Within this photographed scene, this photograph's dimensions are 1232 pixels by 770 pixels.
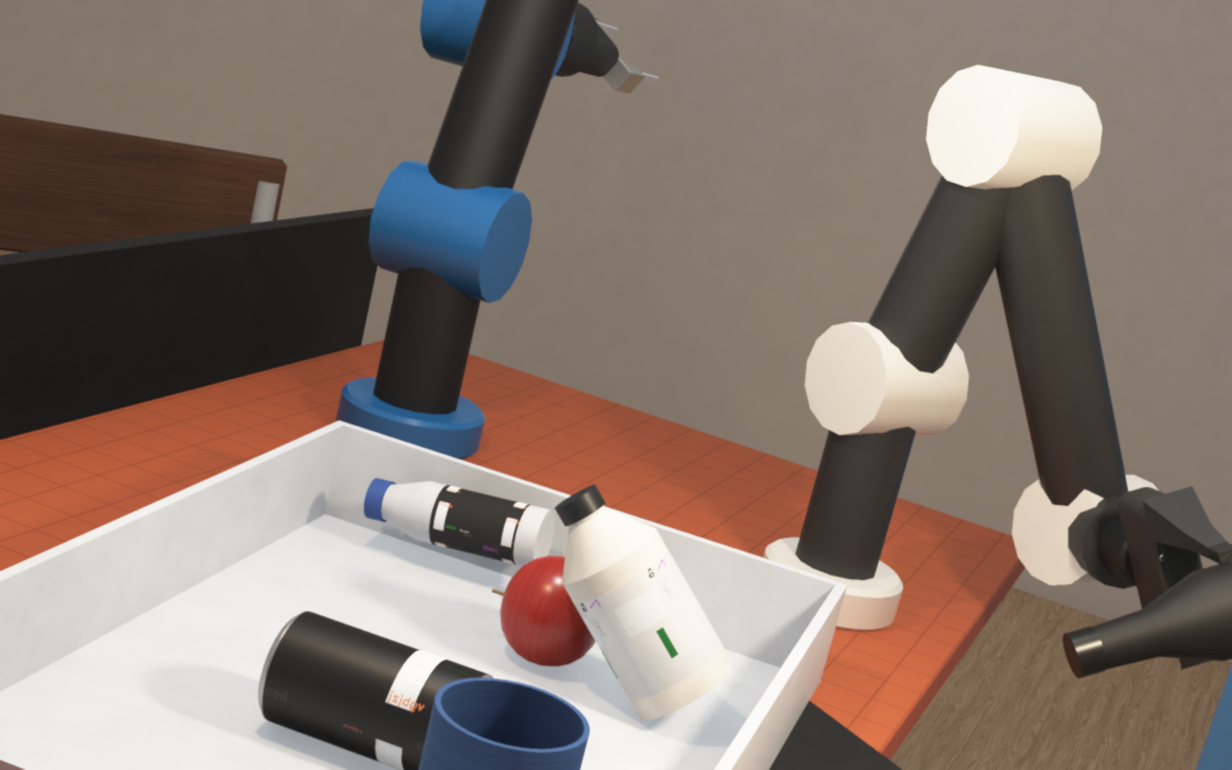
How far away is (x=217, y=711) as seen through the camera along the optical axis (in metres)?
1.077

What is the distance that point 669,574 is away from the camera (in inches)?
46.40

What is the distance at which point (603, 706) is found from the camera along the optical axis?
1208 mm

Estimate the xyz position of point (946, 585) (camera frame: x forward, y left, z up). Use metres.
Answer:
(1.627, -0.286, -0.173)

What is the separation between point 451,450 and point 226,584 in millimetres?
398

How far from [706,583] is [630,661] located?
18.8cm

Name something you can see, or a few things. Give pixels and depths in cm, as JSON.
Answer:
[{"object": "bottle", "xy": [638, 607], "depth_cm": 116.5}]

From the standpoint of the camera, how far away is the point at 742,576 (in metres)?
1.341

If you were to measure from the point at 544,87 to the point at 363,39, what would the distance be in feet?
10.333

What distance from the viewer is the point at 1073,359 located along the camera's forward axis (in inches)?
55.25

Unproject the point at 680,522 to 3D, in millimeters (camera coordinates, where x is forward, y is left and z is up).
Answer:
(1623, -55, -118)

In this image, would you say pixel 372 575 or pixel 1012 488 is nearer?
pixel 372 575

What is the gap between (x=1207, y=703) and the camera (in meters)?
3.847

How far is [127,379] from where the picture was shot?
1669 millimetres

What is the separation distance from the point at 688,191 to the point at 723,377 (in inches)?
17.64

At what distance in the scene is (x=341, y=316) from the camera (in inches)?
79.04

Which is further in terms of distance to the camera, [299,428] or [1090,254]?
[1090,254]
